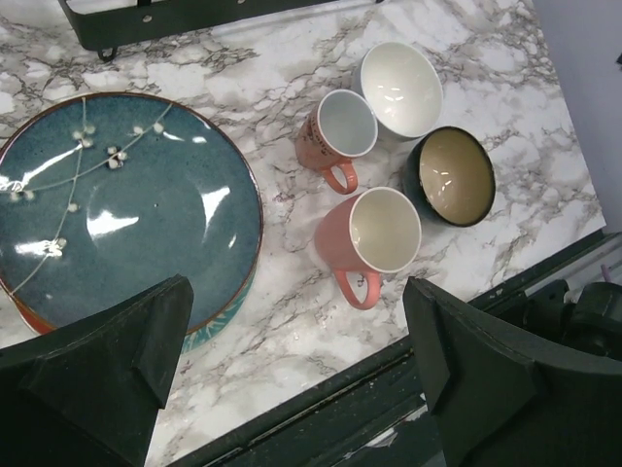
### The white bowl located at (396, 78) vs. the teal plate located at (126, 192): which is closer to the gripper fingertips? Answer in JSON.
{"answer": "teal plate"}

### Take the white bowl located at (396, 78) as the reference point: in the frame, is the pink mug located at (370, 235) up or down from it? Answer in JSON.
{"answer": "down"}

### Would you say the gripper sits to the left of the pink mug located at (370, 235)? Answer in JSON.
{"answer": true}

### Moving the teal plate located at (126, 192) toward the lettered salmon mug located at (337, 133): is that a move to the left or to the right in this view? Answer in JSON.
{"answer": "right"}

